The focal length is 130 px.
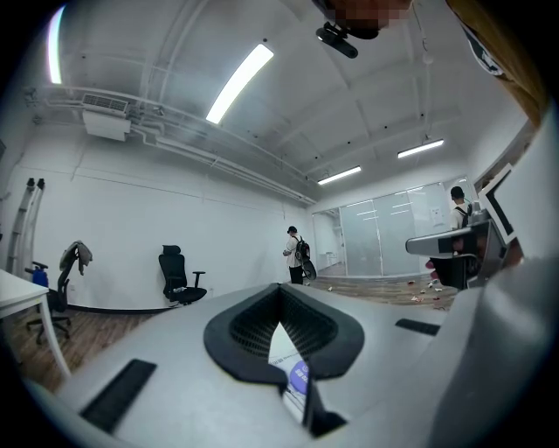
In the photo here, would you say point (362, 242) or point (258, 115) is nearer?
point (258, 115)

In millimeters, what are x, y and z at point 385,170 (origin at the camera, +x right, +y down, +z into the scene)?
(3284, -1561, 3210)

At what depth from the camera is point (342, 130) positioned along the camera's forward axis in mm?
2652

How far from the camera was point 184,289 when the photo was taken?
5.575 feet

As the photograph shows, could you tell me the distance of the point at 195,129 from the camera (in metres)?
1.802

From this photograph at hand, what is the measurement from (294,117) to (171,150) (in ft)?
7.950

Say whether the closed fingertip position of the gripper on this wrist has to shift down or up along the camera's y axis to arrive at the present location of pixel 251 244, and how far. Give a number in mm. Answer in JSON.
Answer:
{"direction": "down", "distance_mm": 488}

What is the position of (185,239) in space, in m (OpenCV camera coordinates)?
(-1.597, 0.310, 2.018)

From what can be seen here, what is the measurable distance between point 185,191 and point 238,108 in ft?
6.145

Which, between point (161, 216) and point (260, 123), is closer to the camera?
point (161, 216)

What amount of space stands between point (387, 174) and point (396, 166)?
1.236 ft

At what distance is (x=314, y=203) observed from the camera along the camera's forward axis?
472.2cm

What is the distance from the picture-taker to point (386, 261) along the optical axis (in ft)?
9.911

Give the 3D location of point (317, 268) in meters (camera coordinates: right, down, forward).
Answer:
(1.463, 1.714, 4.583)

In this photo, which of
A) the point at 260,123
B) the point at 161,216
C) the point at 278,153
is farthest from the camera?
the point at 278,153

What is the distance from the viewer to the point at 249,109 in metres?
2.089

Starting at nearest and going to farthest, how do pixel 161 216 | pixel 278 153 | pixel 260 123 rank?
pixel 161 216 → pixel 260 123 → pixel 278 153

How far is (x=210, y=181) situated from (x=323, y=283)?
12.886 ft

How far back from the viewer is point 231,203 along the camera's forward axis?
283.0 cm

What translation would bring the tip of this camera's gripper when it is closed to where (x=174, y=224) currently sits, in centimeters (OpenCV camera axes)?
(-176.1, -0.3, 180.0)

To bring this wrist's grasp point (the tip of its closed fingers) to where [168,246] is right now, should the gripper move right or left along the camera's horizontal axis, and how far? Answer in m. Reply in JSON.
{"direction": "left", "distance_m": 1.706}

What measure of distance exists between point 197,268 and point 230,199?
156.9 cm

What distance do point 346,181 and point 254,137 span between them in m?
3.201

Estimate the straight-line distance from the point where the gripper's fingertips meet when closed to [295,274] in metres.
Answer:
2.809

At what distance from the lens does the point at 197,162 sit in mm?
2363

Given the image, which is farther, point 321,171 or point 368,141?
point 321,171

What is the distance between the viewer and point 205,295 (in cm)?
206.5
